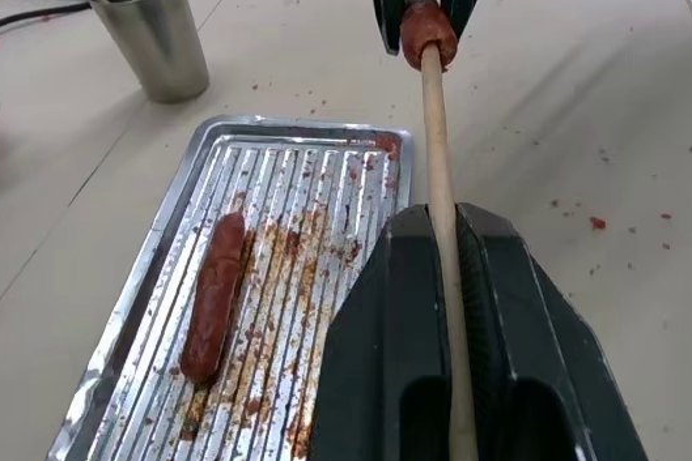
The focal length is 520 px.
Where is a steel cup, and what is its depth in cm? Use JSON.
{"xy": [153, 28], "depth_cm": 33.9}
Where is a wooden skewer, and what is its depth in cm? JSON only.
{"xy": [441, 162], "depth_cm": 10.6}
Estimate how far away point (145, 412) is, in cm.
22.2
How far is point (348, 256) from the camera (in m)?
0.271
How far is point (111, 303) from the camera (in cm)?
26.4
